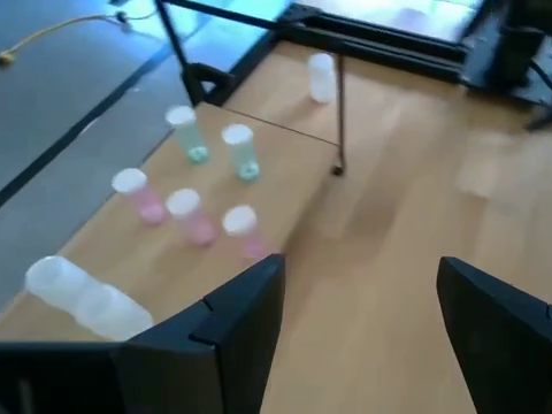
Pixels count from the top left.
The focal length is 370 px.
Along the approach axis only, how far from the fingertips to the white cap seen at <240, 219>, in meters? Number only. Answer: 0.183
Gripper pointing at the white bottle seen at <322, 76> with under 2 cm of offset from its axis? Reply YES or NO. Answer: NO
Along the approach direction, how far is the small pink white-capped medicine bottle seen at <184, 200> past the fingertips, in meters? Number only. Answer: 0.202
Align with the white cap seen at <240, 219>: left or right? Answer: left
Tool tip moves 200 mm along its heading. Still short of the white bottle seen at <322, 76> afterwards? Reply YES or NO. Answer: YES
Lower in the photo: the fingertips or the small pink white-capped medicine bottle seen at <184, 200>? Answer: the fingertips
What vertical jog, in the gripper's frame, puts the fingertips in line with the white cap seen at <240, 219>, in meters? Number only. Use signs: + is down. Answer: 0.054
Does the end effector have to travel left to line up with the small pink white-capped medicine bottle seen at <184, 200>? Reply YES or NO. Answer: YES
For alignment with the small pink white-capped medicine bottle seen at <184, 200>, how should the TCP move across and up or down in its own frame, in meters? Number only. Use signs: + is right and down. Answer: -0.134, 0.044
